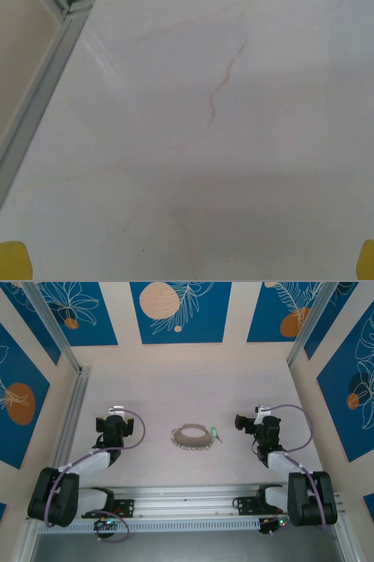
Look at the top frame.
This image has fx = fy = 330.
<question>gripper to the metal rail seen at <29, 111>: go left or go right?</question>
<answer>Left.</answer>
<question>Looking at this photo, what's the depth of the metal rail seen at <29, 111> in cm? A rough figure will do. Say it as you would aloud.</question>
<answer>Thirty-eight centimetres.</answer>
